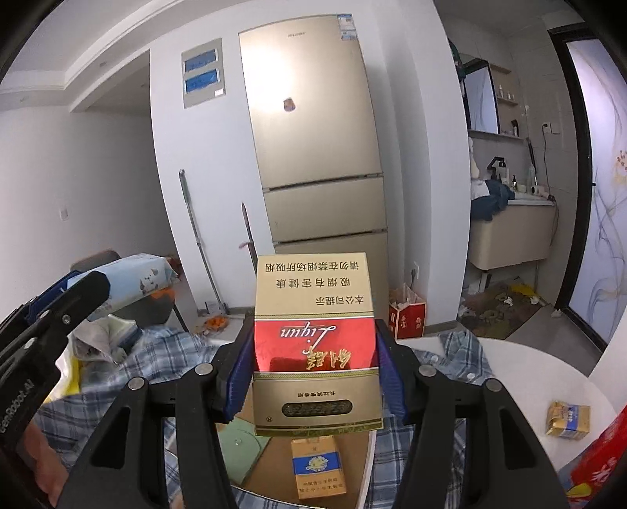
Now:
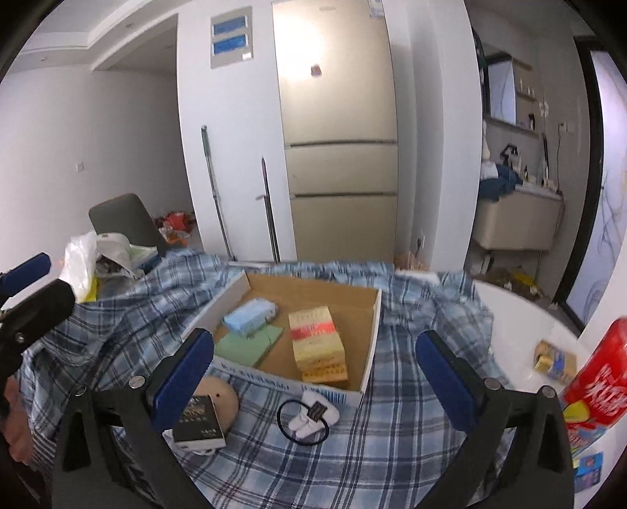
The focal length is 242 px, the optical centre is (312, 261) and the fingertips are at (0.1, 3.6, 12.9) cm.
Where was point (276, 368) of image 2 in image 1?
[267, 486]
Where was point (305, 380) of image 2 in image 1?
[301, 497]
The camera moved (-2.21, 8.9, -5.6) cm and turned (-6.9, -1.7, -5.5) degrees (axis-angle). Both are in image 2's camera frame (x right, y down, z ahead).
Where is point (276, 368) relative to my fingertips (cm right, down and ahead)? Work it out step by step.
Match in image 1: (267, 486)
Lens distortion: too large to triangulate
Estimated depth ≈ 28.5 cm
Right of the camera ≈ -4.6 cm
Down from the camera ≈ 13.7 cm
From the fingertips = (right, down, depth) - fingertips = (-4.6, 13.7, 28.5) - (0.1, 3.6, 12.9) = (-4.7, 10.1, 15.6) cm
Between the fingers? no
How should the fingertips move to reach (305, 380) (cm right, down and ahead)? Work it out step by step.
Match in image 1: (301, 497)
Lens distortion: too large to triangulate
Estimated depth ≈ 24.6 cm
Right of the camera ≈ -0.8 cm
Down from the camera ≈ 13.3 cm
From the fingertips = (right, down, depth) - fingertips = (-0.8, 13.3, 24.6) - (0.1, 3.6, 12.9) = (-0.9, 9.7, 11.7) cm
Between the fingers? no
